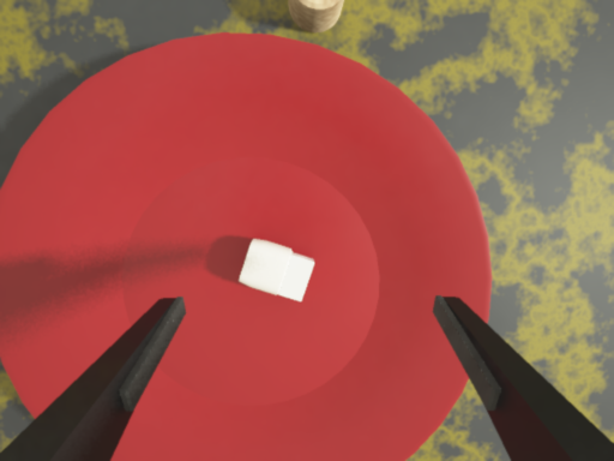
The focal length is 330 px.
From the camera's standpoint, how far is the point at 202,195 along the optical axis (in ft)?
0.514

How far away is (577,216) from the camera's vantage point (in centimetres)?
17.2

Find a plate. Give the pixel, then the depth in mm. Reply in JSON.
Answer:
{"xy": [186, 221], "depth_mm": 158}

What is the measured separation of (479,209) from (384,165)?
0.046 meters

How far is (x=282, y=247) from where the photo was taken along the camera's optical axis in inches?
5.98

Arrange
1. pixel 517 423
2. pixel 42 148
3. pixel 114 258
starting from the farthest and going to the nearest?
pixel 114 258
pixel 42 148
pixel 517 423

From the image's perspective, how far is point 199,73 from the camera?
0.137 m

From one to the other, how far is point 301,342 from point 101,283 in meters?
0.102

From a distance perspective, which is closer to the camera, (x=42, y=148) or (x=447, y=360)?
(x=42, y=148)

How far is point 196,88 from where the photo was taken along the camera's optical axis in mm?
139

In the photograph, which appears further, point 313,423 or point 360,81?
point 313,423

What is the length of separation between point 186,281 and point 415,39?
0.162 metres

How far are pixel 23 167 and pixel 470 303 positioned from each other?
203 millimetres

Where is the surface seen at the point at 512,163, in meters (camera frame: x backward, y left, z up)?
(-0.167, -0.105, 0.034)

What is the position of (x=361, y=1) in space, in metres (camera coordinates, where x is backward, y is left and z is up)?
(-0.153, -0.026, 0.107)

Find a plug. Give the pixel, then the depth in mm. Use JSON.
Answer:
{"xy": [276, 269], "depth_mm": 148}

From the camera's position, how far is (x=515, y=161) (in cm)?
16.7

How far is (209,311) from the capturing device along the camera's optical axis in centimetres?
16.4

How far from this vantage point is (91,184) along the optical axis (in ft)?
0.477
